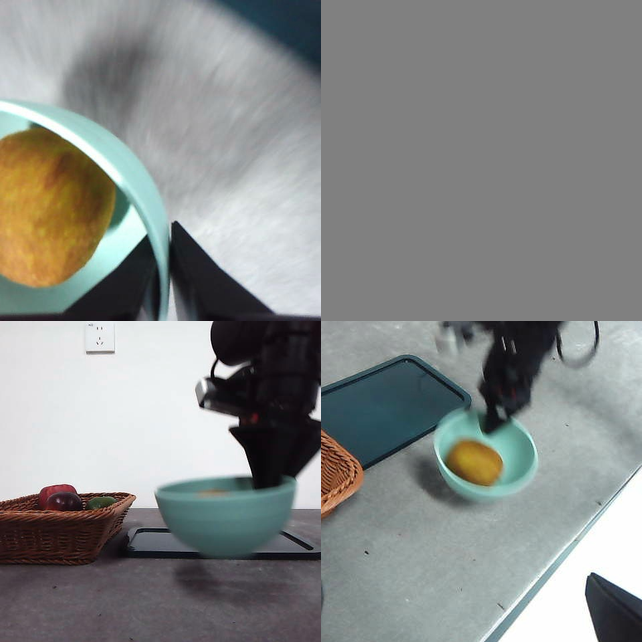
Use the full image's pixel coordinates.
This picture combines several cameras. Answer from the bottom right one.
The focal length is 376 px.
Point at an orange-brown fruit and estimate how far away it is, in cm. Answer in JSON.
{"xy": [474, 461], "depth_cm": 45.8}
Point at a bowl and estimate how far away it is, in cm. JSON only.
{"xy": [524, 454], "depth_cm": 47.8}
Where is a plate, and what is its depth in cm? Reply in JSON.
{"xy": [384, 404], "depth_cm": 57.4}
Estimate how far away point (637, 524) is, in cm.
50.8
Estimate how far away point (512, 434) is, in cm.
48.6
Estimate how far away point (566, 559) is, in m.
0.46
